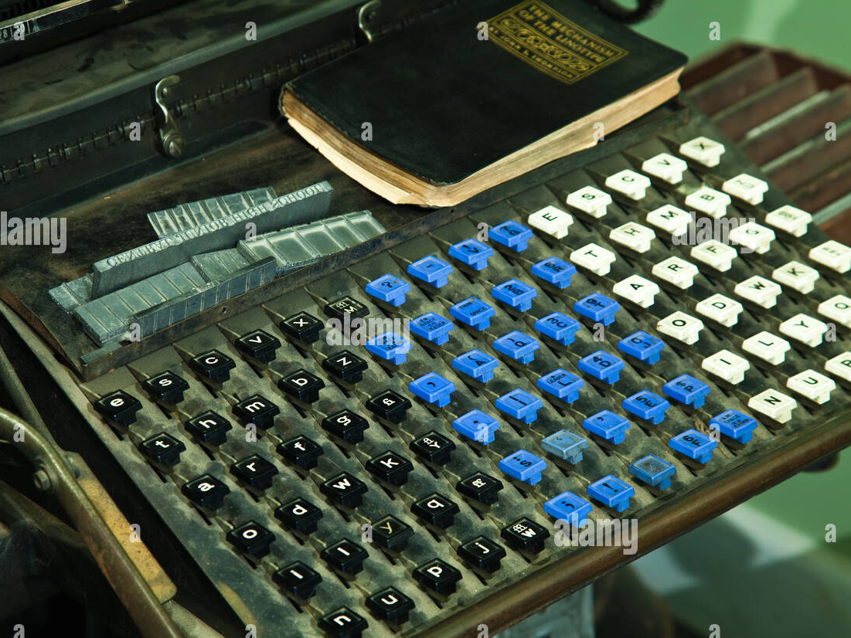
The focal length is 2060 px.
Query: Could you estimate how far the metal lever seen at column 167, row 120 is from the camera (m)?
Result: It's roughly 1.48 meters from the lens.
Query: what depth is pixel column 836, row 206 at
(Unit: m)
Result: Close to 1.67 meters.
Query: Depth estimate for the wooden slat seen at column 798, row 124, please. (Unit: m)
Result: 1.74 meters from the camera.
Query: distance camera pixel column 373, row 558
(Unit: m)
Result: Maybe 1.27 meters.
